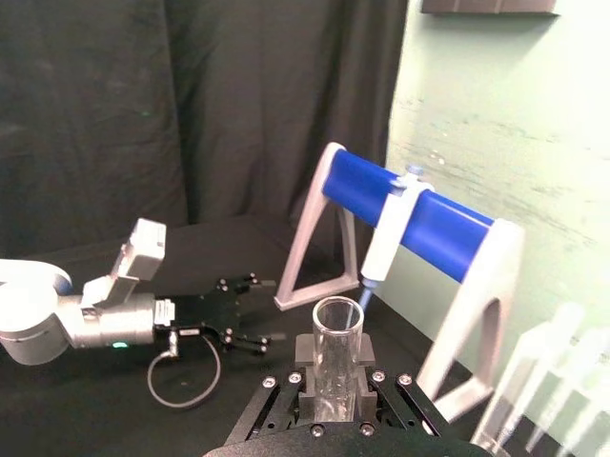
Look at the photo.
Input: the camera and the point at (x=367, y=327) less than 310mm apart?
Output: nope
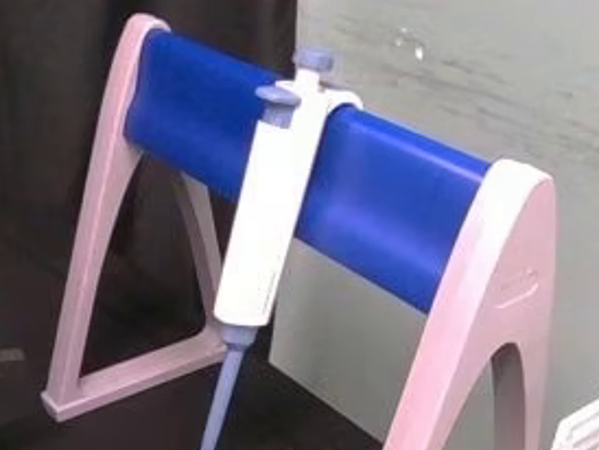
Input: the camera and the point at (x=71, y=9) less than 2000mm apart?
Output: yep
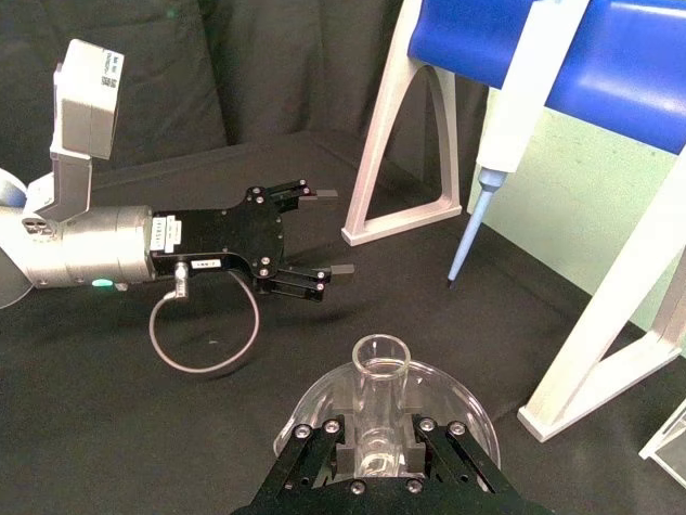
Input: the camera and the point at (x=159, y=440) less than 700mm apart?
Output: yep
